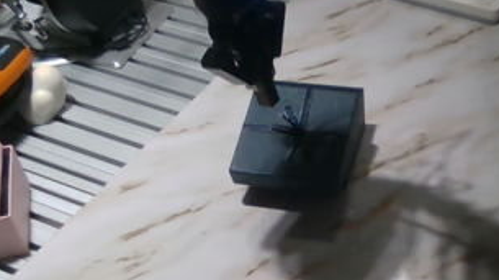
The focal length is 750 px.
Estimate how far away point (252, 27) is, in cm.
76.2
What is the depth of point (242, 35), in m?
0.760
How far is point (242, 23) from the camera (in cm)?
75.5
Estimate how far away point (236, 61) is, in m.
0.795
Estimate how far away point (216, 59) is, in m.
0.741
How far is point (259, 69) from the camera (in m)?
0.796
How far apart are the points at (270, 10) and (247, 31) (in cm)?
6.2
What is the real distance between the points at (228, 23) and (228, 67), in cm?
4.2
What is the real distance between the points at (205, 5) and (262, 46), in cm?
8.3
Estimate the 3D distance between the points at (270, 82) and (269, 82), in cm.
0.2
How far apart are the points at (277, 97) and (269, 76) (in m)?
0.027
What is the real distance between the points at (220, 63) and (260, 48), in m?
0.071
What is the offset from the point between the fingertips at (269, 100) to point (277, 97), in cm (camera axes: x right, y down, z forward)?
1.0, -0.2, -0.6
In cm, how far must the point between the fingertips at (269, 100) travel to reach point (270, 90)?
1.3
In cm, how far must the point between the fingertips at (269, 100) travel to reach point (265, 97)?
1.7
